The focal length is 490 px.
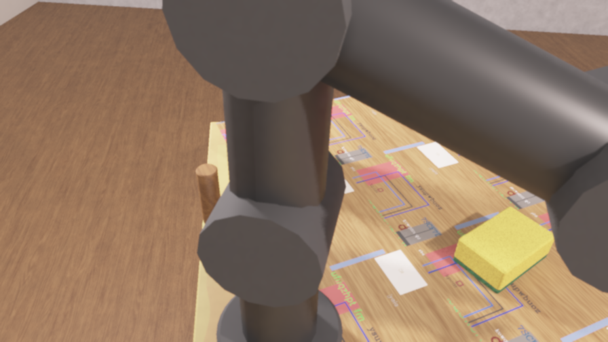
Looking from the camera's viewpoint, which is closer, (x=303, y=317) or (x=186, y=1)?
(x=186, y=1)

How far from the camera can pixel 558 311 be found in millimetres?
531

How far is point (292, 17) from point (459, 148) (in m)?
0.115

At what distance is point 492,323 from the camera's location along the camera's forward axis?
0.518 meters

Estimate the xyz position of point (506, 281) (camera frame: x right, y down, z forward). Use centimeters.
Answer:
(22.4, 12.2, 54.3)

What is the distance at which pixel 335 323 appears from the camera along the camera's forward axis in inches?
18.66

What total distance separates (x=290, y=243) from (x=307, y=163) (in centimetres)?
5.5

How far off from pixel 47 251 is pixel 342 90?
1771mm

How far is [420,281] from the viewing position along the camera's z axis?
56.0 centimetres

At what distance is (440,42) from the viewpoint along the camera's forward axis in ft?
0.792

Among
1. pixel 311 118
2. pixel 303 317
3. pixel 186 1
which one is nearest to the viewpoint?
pixel 186 1

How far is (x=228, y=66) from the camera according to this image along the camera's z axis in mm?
255

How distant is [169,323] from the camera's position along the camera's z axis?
4.987ft

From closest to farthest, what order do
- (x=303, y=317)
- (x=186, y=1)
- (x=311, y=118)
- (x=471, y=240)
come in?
(x=186, y=1) → (x=311, y=118) → (x=303, y=317) → (x=471, y=240)

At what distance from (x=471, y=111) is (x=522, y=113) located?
0.080 feet

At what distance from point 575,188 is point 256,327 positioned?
28.1 centimetres

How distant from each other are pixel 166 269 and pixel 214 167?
1.209m

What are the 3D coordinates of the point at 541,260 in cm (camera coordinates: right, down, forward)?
(28.4, 10.7, 58.7)

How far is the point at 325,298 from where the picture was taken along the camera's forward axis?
0.497 m

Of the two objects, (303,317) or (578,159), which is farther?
(303,317)

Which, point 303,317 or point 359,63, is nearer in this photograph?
point 359,63

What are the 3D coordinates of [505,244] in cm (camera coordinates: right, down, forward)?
(22.9, 8.3, 55.8)

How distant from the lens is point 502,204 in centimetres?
66.8
